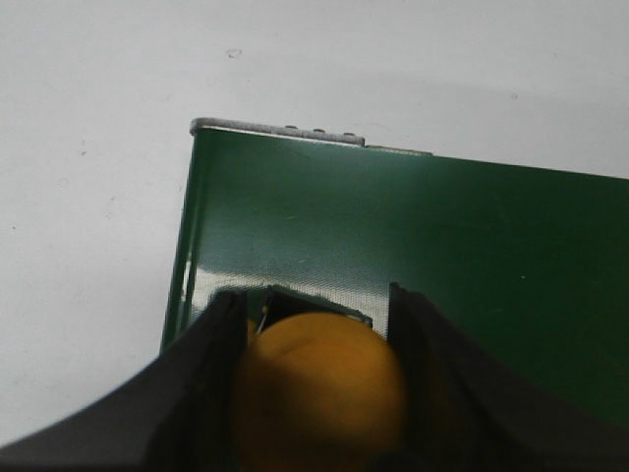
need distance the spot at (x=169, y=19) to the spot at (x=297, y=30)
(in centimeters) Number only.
8.0
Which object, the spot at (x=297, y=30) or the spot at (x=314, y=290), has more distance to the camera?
spot at (x=297, y=30)
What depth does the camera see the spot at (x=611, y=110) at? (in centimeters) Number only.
31.8
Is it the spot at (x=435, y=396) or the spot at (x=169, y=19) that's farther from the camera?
spot at (x=169, y=19)
